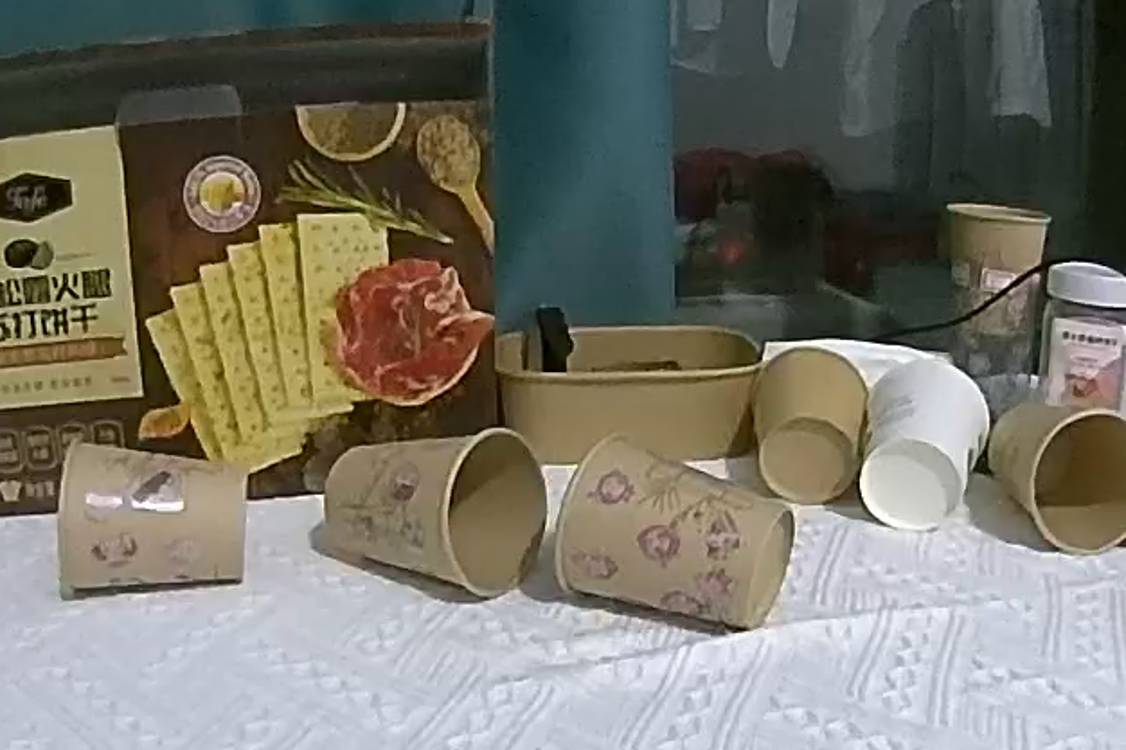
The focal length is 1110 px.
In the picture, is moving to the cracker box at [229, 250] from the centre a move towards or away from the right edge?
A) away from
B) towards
A
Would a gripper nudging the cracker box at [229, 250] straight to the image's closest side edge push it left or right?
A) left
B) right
A
